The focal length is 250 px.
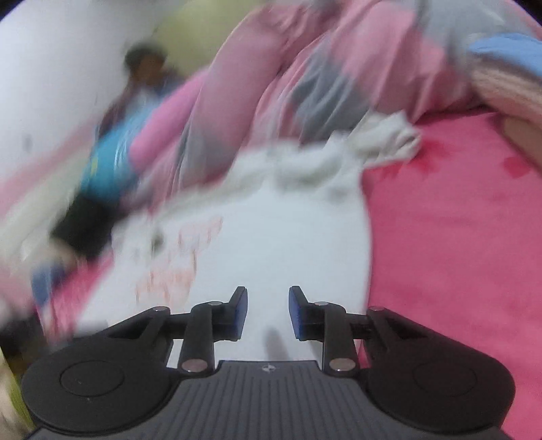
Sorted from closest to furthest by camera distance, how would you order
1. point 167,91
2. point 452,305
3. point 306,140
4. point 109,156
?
point 452,305
point 306,140
point 109,156
point 167,91

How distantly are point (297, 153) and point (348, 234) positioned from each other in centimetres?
18.1

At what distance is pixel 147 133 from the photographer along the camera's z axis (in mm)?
635

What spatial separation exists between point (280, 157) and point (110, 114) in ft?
3.49

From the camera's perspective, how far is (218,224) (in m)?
0.40

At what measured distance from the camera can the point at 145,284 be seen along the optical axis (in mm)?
364

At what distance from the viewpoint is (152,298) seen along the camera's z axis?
32.3 centimetres

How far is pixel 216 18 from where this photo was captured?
4.813 feet

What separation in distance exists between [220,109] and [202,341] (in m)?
0.54

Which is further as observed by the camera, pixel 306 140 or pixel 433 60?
pixel 306 140

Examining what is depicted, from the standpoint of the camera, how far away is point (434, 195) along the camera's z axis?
0.721 feet

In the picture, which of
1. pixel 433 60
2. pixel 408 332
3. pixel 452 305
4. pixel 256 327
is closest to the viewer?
pixel 408 332

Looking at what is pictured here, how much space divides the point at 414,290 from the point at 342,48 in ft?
1.24

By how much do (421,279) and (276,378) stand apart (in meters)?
0.16

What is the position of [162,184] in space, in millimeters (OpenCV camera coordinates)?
(-296, -128, 643)

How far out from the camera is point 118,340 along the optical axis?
0.06 m

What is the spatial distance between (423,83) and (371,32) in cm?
12.0

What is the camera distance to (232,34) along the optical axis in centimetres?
44.7

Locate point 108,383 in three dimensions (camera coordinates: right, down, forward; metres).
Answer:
(-0.040, 0.038, 0.045)

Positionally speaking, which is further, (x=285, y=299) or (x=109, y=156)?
(x=109, y=156)

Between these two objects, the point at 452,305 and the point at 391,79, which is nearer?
the point at 452,305

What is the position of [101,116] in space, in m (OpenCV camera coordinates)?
(-1.110, -0.758, 1.262)

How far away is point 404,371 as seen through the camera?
0.171 ft
